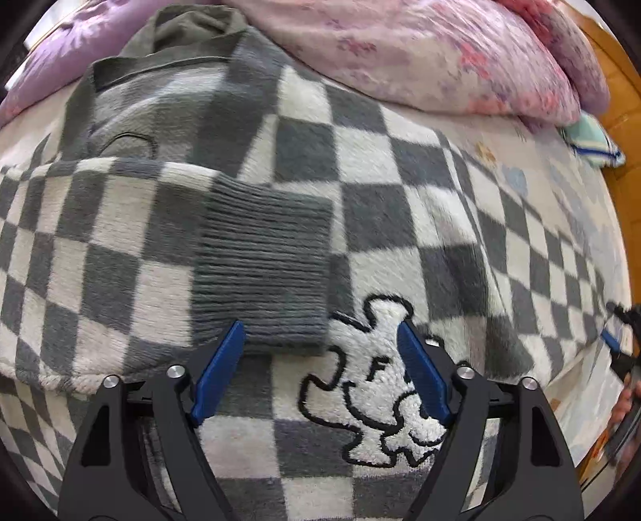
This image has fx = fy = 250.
**Estimate the camera's range to the spot at pixel 268,87. (Unit: inches)**
5.7 in

**Estimate the distance between the camera and the sweater at 361,209. (Unit: inches)**
5.7 in

**Note to self: check how much farther the spot at pixel 362,81 is from the camera than the spot at pixel 226,168. (Unit: inches)**
3.6 in

**From this vantage point, how far off is the spot at pixel 379,207? (Unit: inches)**
5.8 in

**Farther one, the spot at pixel 398,160 or the spot at pixel 195,212?**
the spot at pixel 398,160

**Depth of the spot at pixel 224,59 from the viewer? (Unit: inches)**
5.6 in

